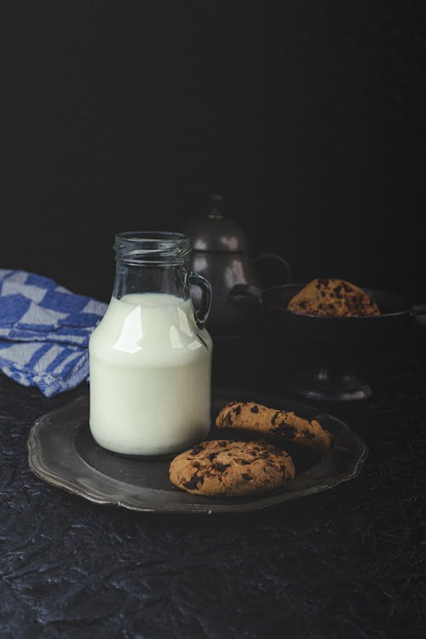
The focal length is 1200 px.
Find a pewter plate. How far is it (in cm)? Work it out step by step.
Pixel: (151, 477)
Endpoints: (28, 459), (363, 462)
Span in the image = sqrt((363 - 28)**2 + (462 - 459)**2) = 335 px
Physical span ~ 22.1 cm
Distance = focal length * physical span / span in the image = 1200 * 22.1 / 335 = 79.2 cm
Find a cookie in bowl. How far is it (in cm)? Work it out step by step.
Pixel: (333, 300)
Endpoints: (291, 297), (377, 303)
Span in the image = sqrt((377 - 291)**2 + (303 - 297)**2) = 86 px
Physical span ~ 6.8 cm
Distance = focal length * physical span / span in the image = 1200 * 6.8 / 86 = 94.9 cm
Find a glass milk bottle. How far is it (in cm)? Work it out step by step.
Pixel: (152, 350)
Endpoints: (146, 454), (157, 233)
Span in the image = sqrt((157 - 146)**2 + (454 - 233)**2) = 221 px
Physical span ~ 15.2 cm
Distance = focal length * physical span / span in the image = 1200 * 15.2 / 221 = 82.5 cm
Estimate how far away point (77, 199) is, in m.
1.250
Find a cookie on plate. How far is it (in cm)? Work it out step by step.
Pixel: (231, 468)
Endpoints: (169, 470), (293, 466)
Span in the image = sqrt((293 - 169)**2 + (470 - 466)**2) = 124 px
Physical span ~ 7.9 cm
Distance = focal length * physical span / span in the image = 1200 * 7.9 / 124 = 76.5 cm
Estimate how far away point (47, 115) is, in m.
1.217
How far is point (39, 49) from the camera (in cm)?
118.7
